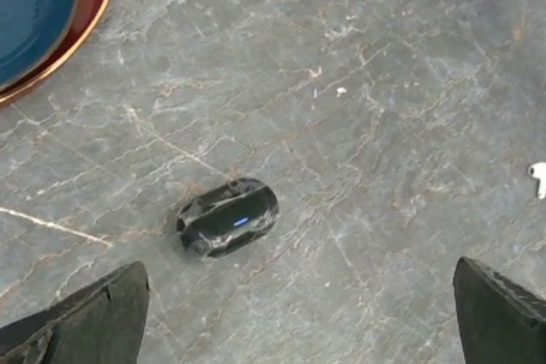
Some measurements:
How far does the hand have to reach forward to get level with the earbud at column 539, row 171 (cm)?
24.4
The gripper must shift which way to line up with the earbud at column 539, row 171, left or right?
right
